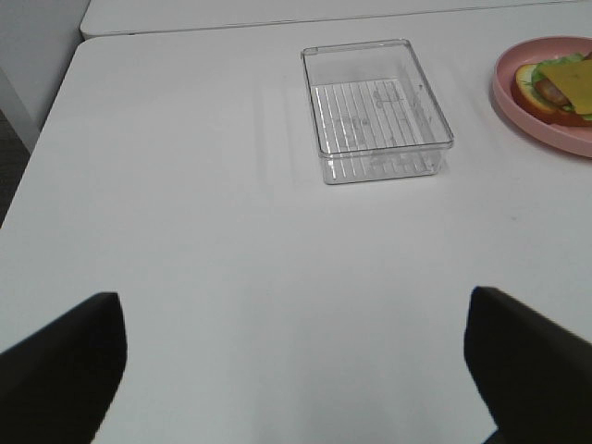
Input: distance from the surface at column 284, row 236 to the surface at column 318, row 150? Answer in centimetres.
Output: 10 cm
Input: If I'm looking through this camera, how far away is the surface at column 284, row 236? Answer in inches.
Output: 17 in
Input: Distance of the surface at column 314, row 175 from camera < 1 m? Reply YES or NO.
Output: YES
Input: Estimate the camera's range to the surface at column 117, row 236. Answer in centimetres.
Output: 45 cm
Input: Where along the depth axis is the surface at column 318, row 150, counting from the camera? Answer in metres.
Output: 0.46 m
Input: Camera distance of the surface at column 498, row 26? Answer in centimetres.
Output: 67 cm
